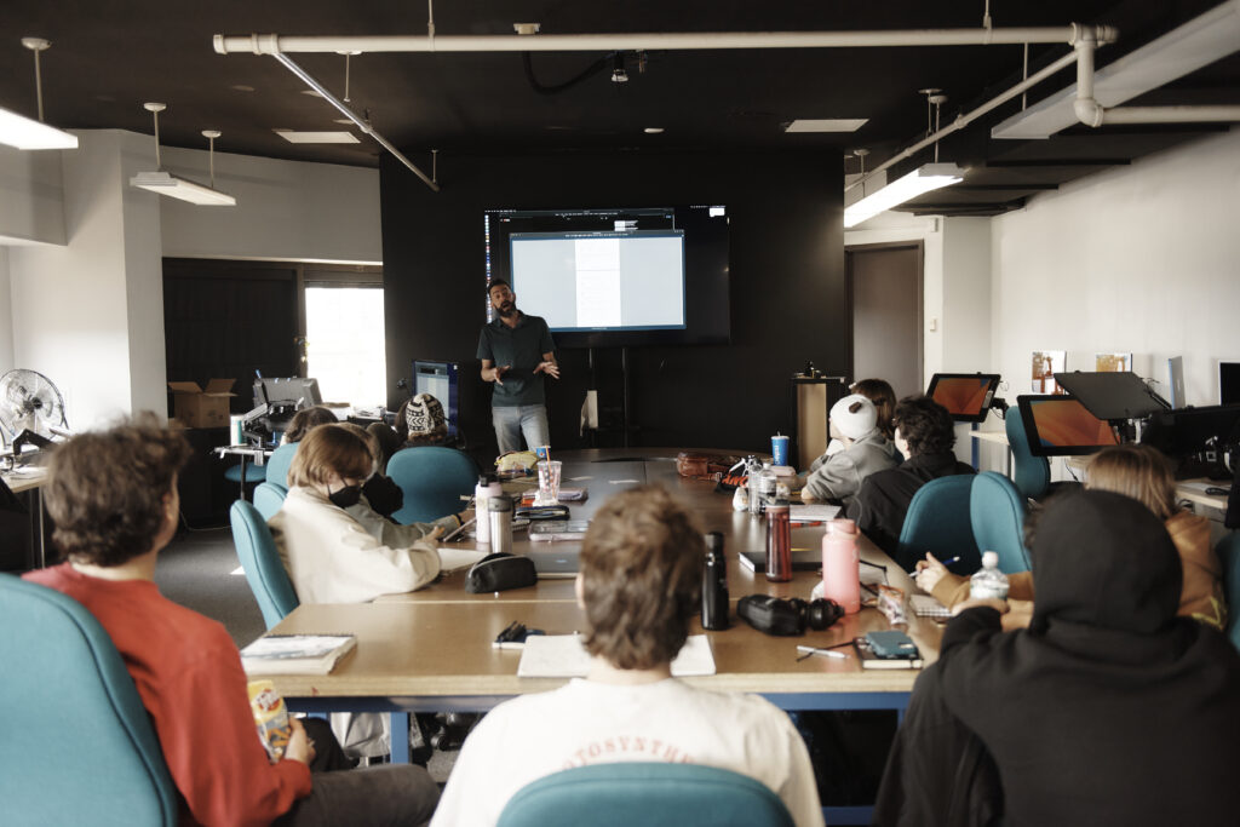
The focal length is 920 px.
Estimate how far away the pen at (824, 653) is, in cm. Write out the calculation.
Opposite edges: (797, 653), (846, 654)
Physical span parallel to the image plane ≈ 10.3 cm
Span in pixels = √((846 − 797)² + (654 − 653)²) = 49 px
Distance = focal length × physical span / span in pixels = 920 × 10.3 / 49 = 193.4 cm
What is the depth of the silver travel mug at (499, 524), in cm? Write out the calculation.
Opposite edges: (500, 495), (502, 553)
Physical span parallel to the image plane ≈ 18.0 cm
Span in pixels = √((502 − 500)² + (553 − 495)²) = 58 px
Distance = focal length × physical span / span in pixels = 920 × 18.0 / 58 = 285.5 cm
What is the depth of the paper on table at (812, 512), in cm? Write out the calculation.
Opposite edges: (790, 513), (839, 512)
Physical span parallel to the image plane ≈ 17.9 cm
Span in pixels = √((839 − 790)² + (513 − 512)²) = 49 px
Distance = focal length × physical span / span in pixels = 920 × 17.9 / 49 = 336.1 cm
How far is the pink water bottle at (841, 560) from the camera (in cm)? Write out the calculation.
Opposite edges: (843, 518), (846, 614)
Physical span parallel to the image plane ≈ 22.9 cm
Span in pixels = √((846 − 843)² + (614 − 518)²) = 96 px
Distance = focal length × physical span / span in pixels = 920 × 22.9 / 96 = 219.5 cm
